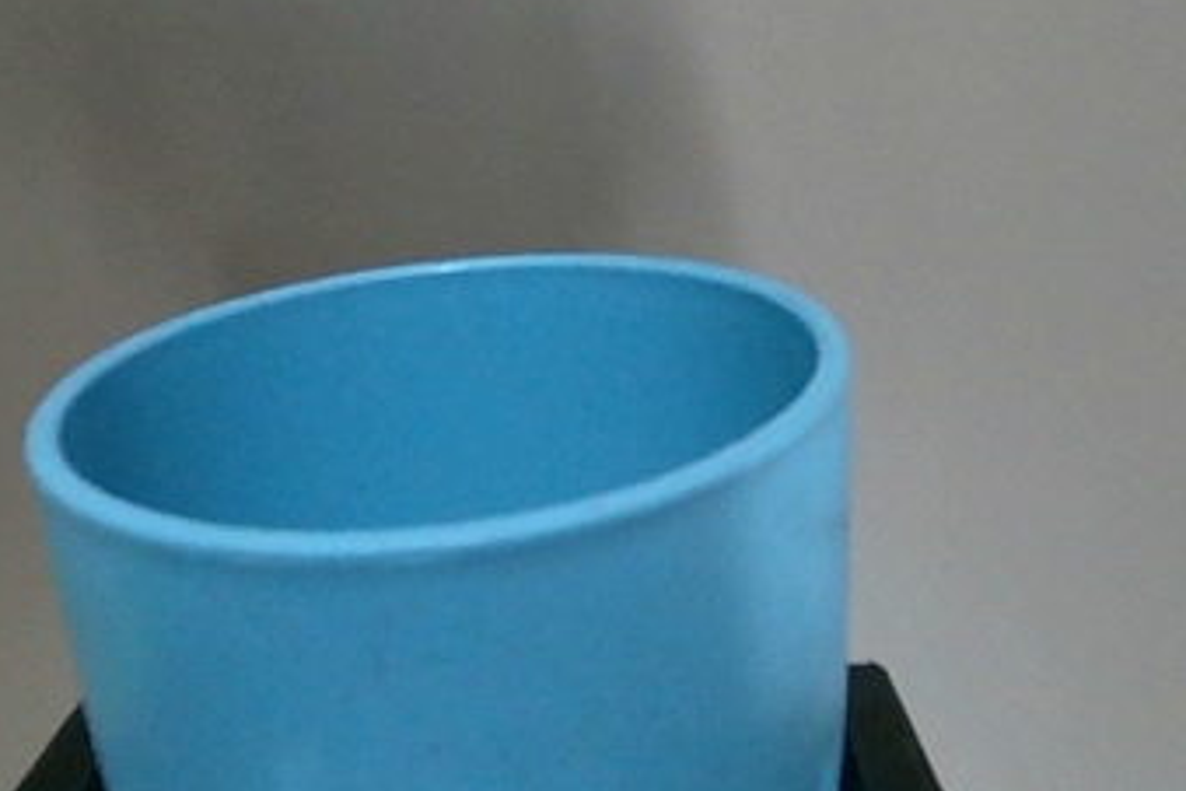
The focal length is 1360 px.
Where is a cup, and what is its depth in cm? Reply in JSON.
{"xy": [453, 561], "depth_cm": 10.4}
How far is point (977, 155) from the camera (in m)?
0.268
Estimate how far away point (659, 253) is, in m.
0.267
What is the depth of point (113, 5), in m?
0.270
